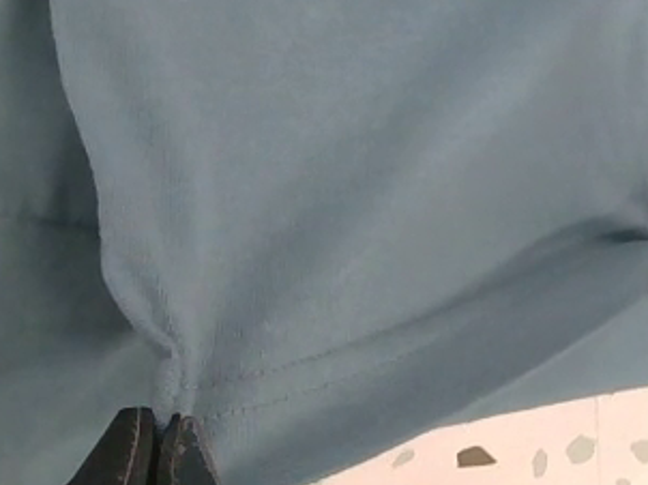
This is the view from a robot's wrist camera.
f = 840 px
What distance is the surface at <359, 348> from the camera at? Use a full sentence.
Relative to the camera, the surface at <359, 348> sits at a depth of 22.8 cm.
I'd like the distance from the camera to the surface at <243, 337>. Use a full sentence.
In camera coordinates, the surface at <243, 337> has a depth of 20.7 cm.
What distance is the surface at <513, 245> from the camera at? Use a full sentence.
The picture puts the surface at <513, 245> at a depth of 25.1 cm.
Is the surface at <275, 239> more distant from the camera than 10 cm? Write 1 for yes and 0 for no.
1
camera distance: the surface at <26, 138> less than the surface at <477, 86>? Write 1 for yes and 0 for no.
1
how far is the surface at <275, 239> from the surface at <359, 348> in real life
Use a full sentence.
The distance from the surface at <359, 348> to the surface at <275, 239> is 4.1 cm.
